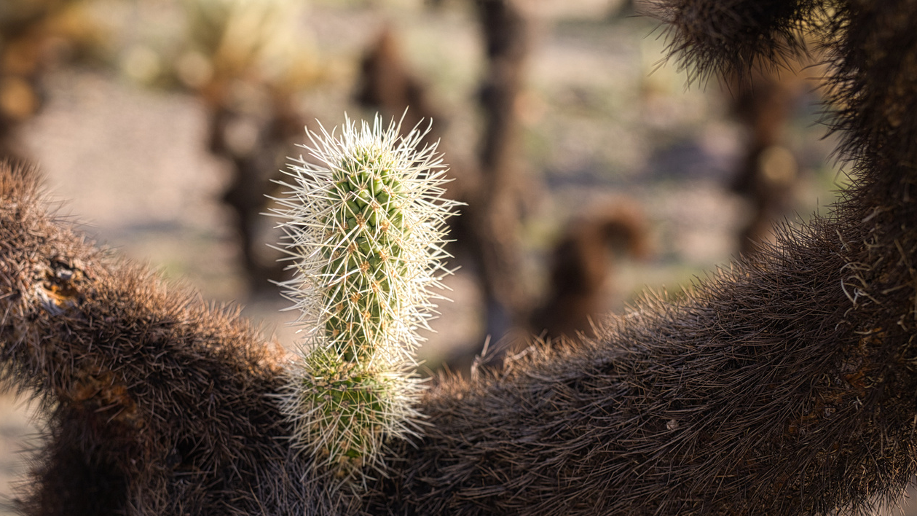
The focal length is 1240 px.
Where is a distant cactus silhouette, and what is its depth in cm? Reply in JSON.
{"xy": [588, 268], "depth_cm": 169.5}
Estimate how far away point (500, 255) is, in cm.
185.6
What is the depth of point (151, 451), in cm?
76.4
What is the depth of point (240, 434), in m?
0.76
